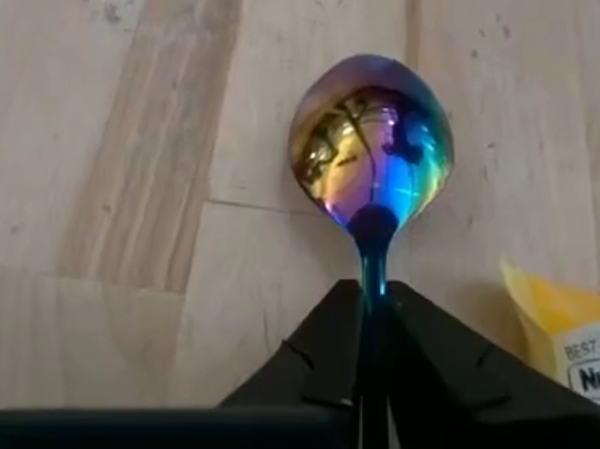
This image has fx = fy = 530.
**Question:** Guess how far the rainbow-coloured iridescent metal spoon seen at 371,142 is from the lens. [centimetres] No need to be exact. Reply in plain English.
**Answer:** The rainbow-coloured iridescent metal spoon seen at 371,142 lies at roughly 10 centimetres from the camera.

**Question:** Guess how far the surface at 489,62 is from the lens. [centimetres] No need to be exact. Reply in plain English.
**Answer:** The surface at 489,62 lies at roughly 13 centimetres from the camera.

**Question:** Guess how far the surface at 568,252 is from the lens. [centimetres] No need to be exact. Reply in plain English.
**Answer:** The surface at 568,252 lies at roughly 12 centimetres from the camera.

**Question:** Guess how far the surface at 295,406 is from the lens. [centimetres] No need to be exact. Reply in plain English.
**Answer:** The surface at 295,406 lies at roughly 6 centimetres from the camera.

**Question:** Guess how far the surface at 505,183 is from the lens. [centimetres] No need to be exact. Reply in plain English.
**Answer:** The surface at 505,183 lies at roughly 12 centimetres from the camera.

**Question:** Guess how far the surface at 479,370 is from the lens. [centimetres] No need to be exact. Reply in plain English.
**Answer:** The surface at 479,370 lies at roughly 7 centimetres from the camera.

